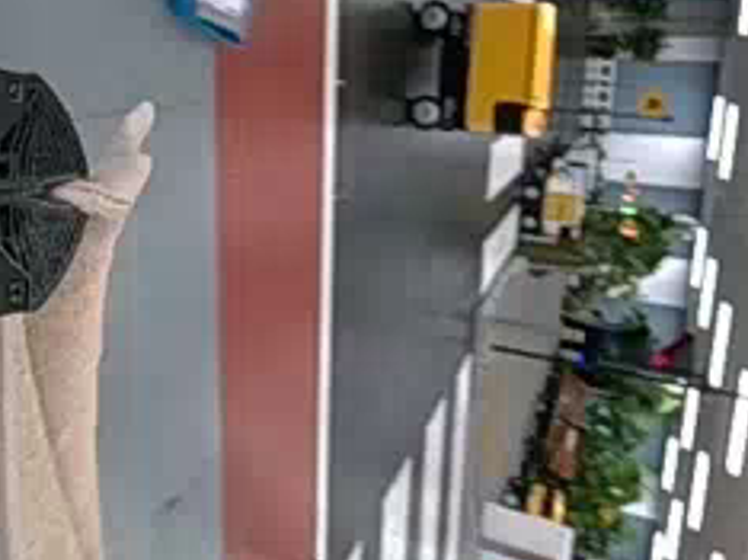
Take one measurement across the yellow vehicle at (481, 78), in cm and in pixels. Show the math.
Real size: about 67.9 cm
Opposite edges: (478, 129), (487, 4)
Size in the image = sqrt((487 - 478)^2 + (129 - 4)^2) = 125 px
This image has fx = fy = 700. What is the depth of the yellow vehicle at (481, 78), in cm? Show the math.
Distance from the camera = focal length * real size / size in the image = 700 * 67.9 / 125 = 380.2 cm
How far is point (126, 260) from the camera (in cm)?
185.4
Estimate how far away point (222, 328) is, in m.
2.384
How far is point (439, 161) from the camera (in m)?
4.864
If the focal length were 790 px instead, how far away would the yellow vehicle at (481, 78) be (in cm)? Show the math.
Distance from the camera = focal length * real size / size in the image = 790 * 67.9 / 125 = 429.1 cm
